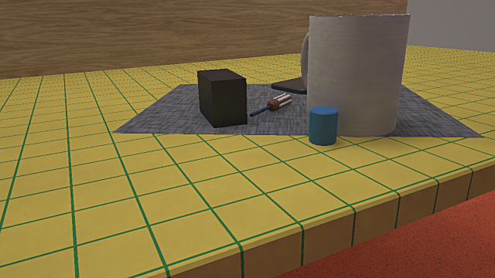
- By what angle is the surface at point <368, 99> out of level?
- 90°
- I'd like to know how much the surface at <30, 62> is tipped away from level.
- 90°
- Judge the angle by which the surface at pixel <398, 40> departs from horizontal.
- 90°
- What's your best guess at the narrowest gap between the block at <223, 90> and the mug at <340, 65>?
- 0.065 metres
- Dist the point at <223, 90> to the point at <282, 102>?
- 0.099 metres
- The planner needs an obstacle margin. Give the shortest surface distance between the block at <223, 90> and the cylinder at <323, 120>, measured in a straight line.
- 0.078 metres
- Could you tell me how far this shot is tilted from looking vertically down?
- 70°
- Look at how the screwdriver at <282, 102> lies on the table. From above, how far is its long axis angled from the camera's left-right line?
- 57°
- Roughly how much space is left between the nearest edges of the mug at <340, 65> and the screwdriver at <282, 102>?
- 0.029 metres
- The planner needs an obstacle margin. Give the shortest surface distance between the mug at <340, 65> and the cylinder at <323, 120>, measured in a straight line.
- 0.008 metres
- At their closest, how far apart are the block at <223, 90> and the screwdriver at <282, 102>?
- 0.005 metres
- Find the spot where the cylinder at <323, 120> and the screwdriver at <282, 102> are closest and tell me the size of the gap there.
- 0.078 metres
